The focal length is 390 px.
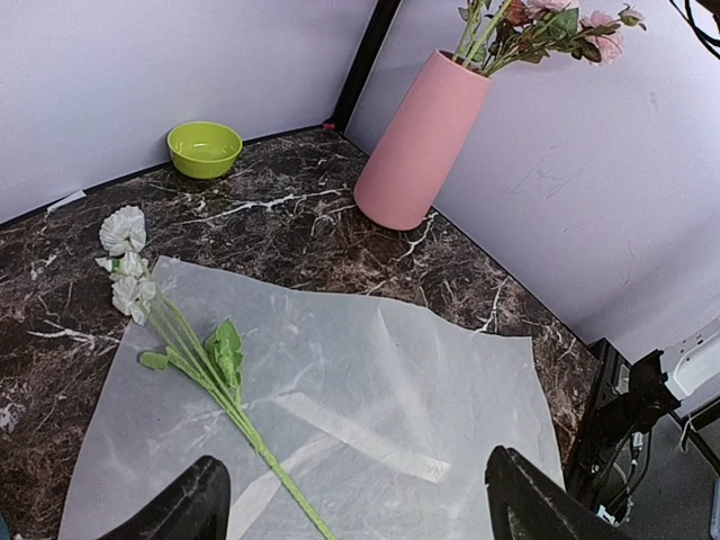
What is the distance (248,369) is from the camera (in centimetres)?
37.4

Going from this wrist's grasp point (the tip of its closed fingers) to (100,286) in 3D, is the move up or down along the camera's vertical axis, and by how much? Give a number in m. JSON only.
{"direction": "up", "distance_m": 0.037}

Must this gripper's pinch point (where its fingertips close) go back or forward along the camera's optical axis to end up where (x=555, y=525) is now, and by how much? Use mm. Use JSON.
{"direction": "back", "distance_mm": 37}

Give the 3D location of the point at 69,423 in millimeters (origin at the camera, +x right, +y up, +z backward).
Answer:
(-255, -138, -267)

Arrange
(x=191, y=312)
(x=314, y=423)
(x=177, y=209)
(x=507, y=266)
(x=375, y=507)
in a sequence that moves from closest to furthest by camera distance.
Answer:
(x=375, y=507)
(x=314, y=423)
(x=191, y=312)
(x=177, y=209)
(x=507, y=266)

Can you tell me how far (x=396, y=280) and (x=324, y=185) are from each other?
8.28 inches

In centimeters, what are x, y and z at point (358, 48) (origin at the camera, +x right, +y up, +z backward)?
(1.6, 45.4, -70.0)

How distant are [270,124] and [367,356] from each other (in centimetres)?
48.3

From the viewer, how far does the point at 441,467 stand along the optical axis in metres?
0.366

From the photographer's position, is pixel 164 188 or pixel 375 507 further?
pixel 164 188

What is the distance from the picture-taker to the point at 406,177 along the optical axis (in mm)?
530

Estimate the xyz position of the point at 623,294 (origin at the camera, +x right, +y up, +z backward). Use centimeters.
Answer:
(50.1, -4.2, -58.4)

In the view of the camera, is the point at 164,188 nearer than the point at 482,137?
Yes

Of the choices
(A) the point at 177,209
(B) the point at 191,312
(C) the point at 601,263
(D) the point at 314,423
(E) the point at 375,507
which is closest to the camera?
(E) the point at 375,507

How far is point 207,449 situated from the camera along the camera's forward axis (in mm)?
306

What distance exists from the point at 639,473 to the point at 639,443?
0.049 m

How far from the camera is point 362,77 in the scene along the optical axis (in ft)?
2.446

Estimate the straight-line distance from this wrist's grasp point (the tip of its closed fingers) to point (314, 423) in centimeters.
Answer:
28.6

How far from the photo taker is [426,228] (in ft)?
2.125

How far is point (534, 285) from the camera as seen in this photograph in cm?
70.3

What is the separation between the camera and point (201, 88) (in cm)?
50.5

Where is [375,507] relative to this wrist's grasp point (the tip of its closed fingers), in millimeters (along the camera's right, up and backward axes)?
(21, -170, -226)

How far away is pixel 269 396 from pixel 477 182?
1.812 ft

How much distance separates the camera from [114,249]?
14.99 inches

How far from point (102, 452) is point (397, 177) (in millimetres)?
488

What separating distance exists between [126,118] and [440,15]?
56.7cm
